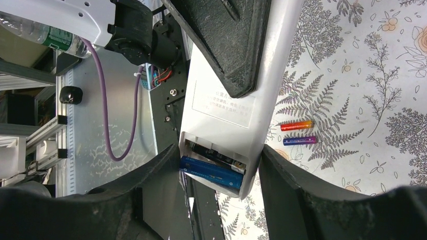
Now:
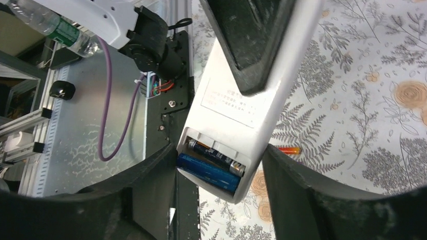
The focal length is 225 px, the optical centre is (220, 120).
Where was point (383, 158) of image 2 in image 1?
[409, 119]
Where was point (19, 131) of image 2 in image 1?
[44, 141]
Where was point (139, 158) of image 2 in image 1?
[152, 152]
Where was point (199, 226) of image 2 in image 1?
[219, 212]
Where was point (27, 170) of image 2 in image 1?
[58, 175]
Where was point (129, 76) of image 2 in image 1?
[128, 70]
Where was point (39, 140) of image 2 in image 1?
[62, 146]
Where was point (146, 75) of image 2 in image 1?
[144, 66]
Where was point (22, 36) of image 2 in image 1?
[32, 45]
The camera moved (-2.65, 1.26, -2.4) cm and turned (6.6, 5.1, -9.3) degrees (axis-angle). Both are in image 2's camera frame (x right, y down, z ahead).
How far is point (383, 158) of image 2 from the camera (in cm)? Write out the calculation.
In image 1: (409, 119)
Lens distortion: small
Without the rotation = (409, 119) rotated by (-6.6, -5.1, 9.3) degrees = (375, 172)
Disparity in y = 172 - 158 = 14 px
Pixels from centre = 172 - 120 = 52 px
Depth = (focal length * move down - pixels from centre * move ahead) / disparity = (225 * 1.26 - 52 * (-2.4)) / 14 = (283.5 - (-124.8)) / 14 = 408.3 / 14 = 29.2 cm
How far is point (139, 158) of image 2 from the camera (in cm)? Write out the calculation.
In image 1: (152, 152)
Lens distortion: small
Without the rotation = (152, 152) rotated by (-6.6, -5.1, 9.3) degrees = (121, 167)
Disparity in x = 121 - 139 = -18 px
Pixels from centre = 121 - 220 = -99 px
Depth = (focal length * move right - pixels from centre * move ahead) / disparity = (225 * (-2.65) - (-99) * (-2.4)) / (-18) = (-596.25 - 237.6) / (-18) = -833.85 / (-18) = 46.3 cm
